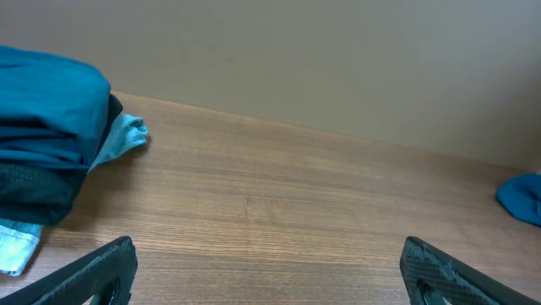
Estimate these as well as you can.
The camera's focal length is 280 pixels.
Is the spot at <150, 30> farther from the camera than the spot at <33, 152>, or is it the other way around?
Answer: spot at <150, 30>
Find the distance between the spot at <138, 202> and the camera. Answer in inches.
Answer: 12.8
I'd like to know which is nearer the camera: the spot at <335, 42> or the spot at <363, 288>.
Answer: spot at <363, 288>
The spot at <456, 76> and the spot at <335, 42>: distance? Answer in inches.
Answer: 12.3
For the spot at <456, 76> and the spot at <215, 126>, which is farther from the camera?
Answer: spot at <456, 76>
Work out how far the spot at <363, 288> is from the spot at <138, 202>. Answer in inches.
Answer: 11.0
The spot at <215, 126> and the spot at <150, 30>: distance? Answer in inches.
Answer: 8.4
